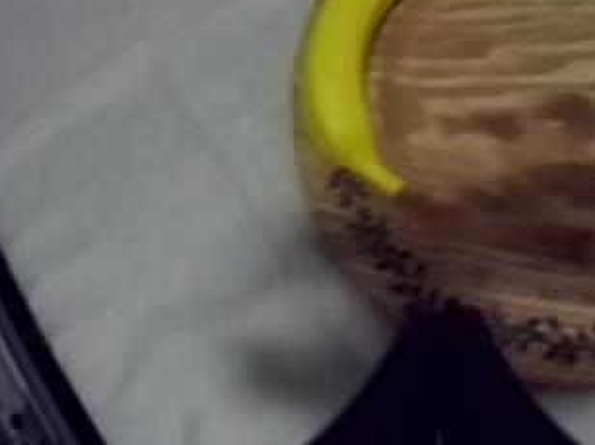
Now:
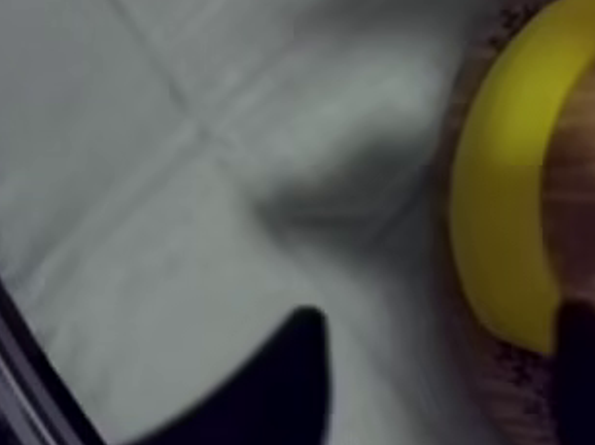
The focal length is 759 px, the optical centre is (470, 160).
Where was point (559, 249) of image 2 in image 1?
[380, 115]
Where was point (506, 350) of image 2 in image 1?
[334, 182]
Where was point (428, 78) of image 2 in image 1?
[300, 1]
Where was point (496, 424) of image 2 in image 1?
[324, 249]
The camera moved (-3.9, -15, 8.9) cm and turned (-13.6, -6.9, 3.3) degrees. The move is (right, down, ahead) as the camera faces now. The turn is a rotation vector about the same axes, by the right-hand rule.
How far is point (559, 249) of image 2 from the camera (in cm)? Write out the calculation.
In image 1: (380, 115)
Lens distortion: small
Corrected for the turn = (380, 115) rotated by (13.6, 6.9, -3.3) degrees = (462, -68)
Parallax in y = -68 - 249 = -317 px
Pixels from centre = -68 - 160 = -228 px
Depth = (focal length × move down - pixels from centre × move ahead) / parallax = (759 × (-15) - (-228) × 8.9) / (-317) = (-11385 - (-2029.2)) / (-317) = -9355.8 / (-317) = 29.5 cm
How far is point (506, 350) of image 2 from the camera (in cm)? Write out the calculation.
In image 1: (334, 182)
Lens distortion: small
Corrected for the turn = (334, 182) rotated by (13.6, 6.9, -3.3) degrees = (422, 6)
Parallax in y = 6 - 350 = -344 px
Pixels from centre = 6 - 160 = -154 px
Depth = (focal length × move down - pixels from centre × move ahead) / parallax = (759 × (-15) - (-154) × 8.9) / (-344) = (-11385 - (-1370.6)) / (-344) = -10014.4 / (-344) = 29.1 cm
